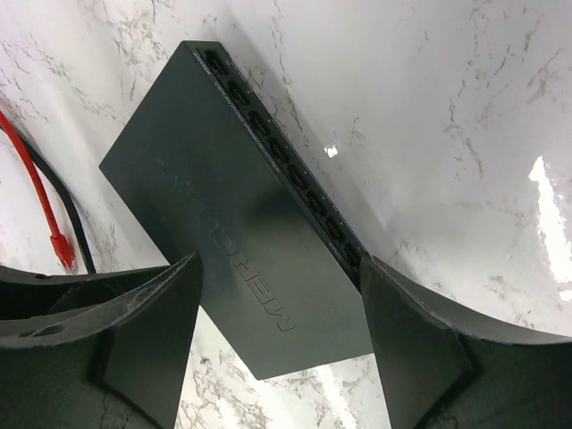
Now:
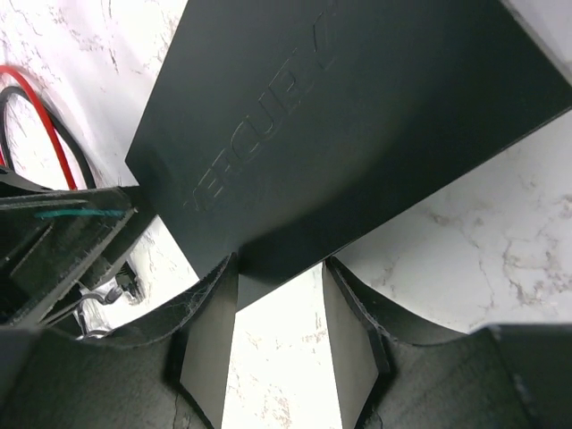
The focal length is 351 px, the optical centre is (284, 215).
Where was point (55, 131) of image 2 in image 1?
[33, 164]
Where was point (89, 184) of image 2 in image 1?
[76, 223]
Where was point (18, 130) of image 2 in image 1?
out of view
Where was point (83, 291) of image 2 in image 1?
hidden
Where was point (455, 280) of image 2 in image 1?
hidden
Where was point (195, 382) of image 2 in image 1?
on the gripper
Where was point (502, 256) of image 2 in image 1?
hidden
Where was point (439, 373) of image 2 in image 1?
on the gripper
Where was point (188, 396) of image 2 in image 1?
on the gripper
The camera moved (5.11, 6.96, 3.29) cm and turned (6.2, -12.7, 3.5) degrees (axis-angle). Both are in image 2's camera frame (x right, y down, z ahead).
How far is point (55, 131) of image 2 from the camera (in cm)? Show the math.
In image 1: (33, 164)
Lens distortion: small
Corrected for the turn = (33, 164) rotated by (-6.2, 12.7, -3.5) degrees = (136, 217)
Disparity in y = 217 - 131 = 86 px
Pixels from centre = 217 - 215 = 2 px
Depth = (focal length * move down - pixels from centre * move ahead) / disparity = (351 * 6.96 - 2 * 3.29) / 86 = (2442.96 - 6.58) / 86 = 2436.38 / 86 = 28.3 cm
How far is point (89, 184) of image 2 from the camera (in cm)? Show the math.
In image 1: (76, 223)
Lens distortion: small
Corrected for the turn = (76, 223) rotated by (-6.2, 12.7, -3.5) degrees = (171, 268)
Disparity in y = 268 - 184 = 84 px
Pixels from centre = 268 - 215 = 53 px
Depth = (focal length * move down - pixels from centre * move ahead) / disparity = (351 * 6.96 - 53 * 3.29) / 84 = (2442.96 - 174.37) / 84 = 2268.59 / 84 = 27.0 cm
